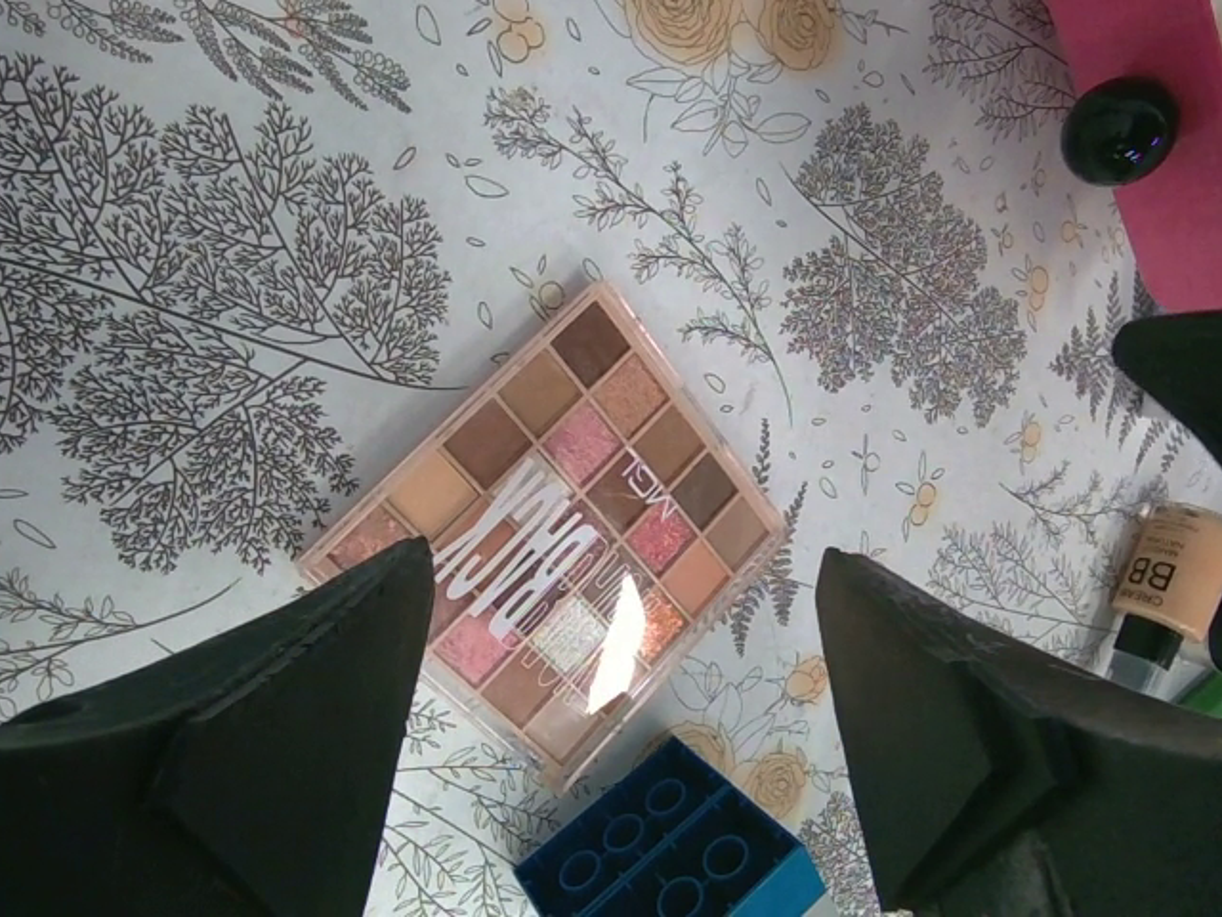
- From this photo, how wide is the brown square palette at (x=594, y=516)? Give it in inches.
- around 4.1 in
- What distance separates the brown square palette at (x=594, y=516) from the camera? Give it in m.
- around 0.232 m
